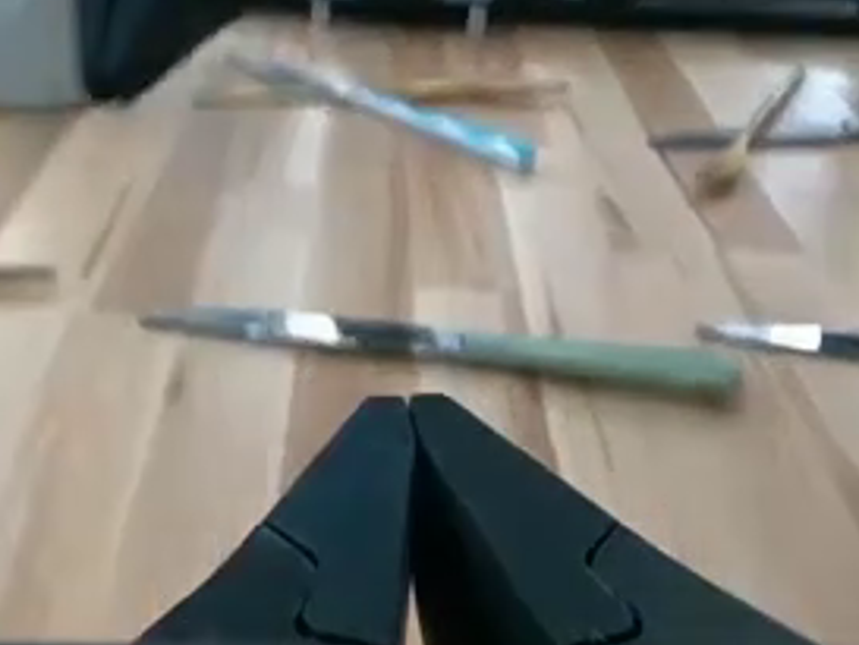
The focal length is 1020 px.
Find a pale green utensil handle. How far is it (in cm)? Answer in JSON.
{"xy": [637, 366], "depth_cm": 35.9}
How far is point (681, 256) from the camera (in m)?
0.44
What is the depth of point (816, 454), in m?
0.34
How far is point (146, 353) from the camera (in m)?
0.37
